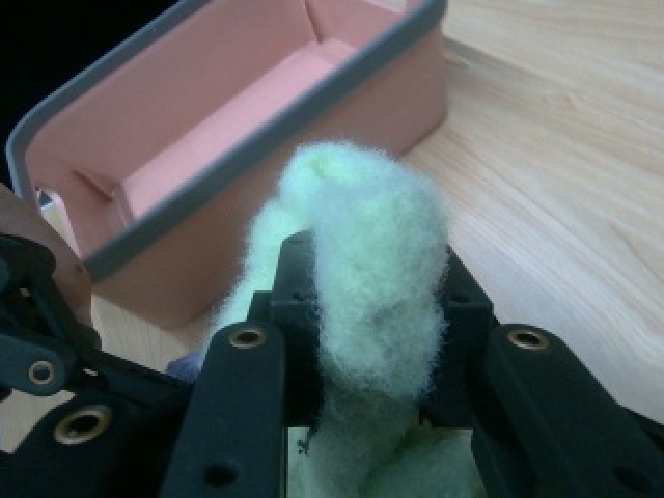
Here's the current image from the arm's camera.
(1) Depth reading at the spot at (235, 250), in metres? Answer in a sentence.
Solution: The spot at (235, 250) lies at roughly 0.261 m from the camera.
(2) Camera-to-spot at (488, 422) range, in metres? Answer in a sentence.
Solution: In this image, the depth of the spot at (488, 422) is roughly 0.072 m.
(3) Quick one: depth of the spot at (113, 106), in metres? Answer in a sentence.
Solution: The camera sees the spot at (113, 106) at a depth of 0.344 m.
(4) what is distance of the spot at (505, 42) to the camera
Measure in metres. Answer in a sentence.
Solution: Looking through the camera, the spot at (505, 42) is about 0.325 m away.
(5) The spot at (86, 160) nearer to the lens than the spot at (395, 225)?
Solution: no
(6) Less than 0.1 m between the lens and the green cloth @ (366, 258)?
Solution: yes
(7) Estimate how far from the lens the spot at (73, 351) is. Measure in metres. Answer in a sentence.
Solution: The range from the camera to the spot at (73, 351) is 0.094 m.
